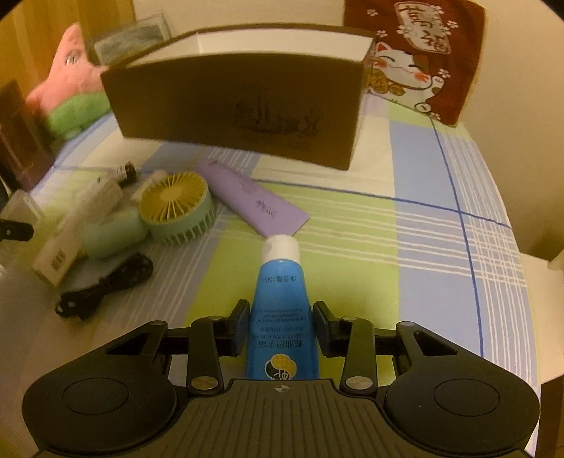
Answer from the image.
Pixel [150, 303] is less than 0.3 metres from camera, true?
Yes.
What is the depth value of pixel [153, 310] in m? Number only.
0.180
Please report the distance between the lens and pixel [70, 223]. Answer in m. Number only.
0.189
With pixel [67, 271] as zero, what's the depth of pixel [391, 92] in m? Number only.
0.162
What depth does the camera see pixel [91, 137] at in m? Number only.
0.360
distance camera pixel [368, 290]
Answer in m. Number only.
0.185
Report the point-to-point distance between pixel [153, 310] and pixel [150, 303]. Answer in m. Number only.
0.007
